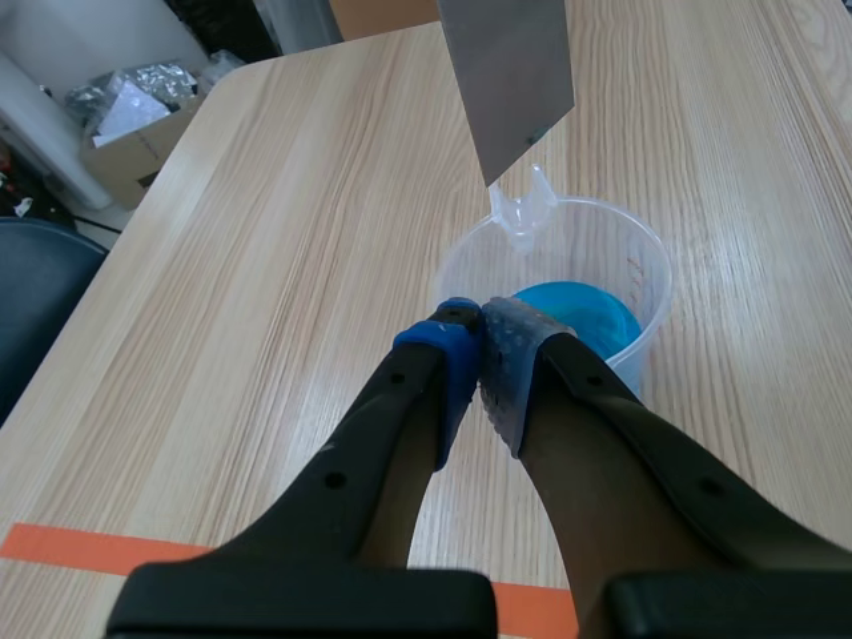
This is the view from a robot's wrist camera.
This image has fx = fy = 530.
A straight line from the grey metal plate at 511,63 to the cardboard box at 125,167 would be 215.5 cm long.
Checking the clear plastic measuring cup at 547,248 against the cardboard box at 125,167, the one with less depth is the clear plastic measuring cup.
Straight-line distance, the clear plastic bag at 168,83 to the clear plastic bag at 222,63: 28.5 cm.
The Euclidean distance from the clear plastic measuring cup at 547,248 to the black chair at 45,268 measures 43.2 cm.
